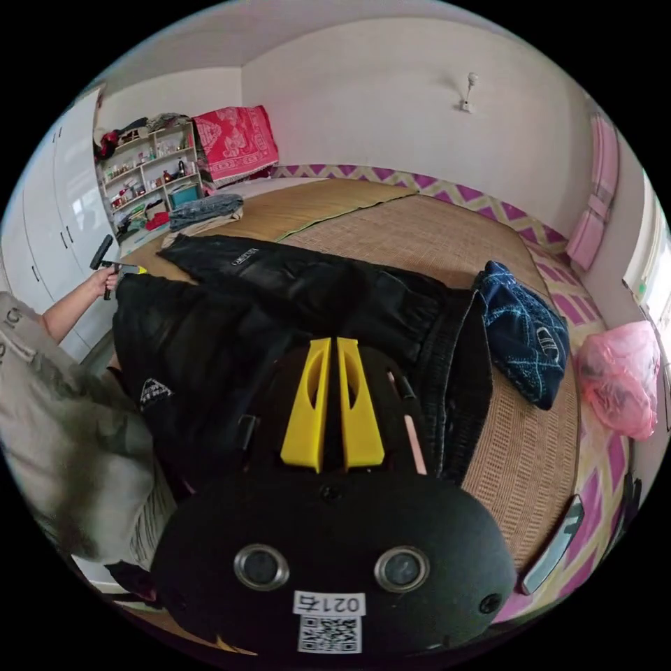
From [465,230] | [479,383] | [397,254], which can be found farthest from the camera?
[465,230]

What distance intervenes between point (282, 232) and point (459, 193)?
2659mm

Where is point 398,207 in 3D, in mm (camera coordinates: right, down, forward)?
(607, -1180, 1494)

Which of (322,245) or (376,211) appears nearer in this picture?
(322,245)

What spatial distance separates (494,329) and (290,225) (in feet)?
3.771

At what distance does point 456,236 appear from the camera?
1145 millimetres

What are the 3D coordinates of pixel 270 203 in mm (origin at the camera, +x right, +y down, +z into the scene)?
(-566, -1257, 1536)

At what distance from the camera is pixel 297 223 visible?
42.79 inches

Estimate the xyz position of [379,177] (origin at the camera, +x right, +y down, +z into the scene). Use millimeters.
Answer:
(749, -2517, 2434)

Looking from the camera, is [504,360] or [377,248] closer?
[504,360]

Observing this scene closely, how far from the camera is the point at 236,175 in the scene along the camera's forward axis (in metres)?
2.754

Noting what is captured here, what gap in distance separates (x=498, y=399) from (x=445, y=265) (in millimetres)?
680

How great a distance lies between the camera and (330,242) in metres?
0.902

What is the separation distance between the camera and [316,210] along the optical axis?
1.288m

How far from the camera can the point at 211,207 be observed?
109.9 cm

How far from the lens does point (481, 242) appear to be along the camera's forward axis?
3.791 feet

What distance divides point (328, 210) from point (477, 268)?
1.081 m

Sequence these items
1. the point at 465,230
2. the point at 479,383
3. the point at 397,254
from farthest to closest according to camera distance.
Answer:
the point at 465,230 > the point at 397,254 > the point at 479,383

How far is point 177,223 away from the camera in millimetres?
1030

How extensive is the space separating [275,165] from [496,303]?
15.776 feet

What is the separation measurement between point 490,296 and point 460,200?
8.730ft

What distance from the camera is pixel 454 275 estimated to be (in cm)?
77.2

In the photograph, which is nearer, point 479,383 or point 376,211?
point 479,383
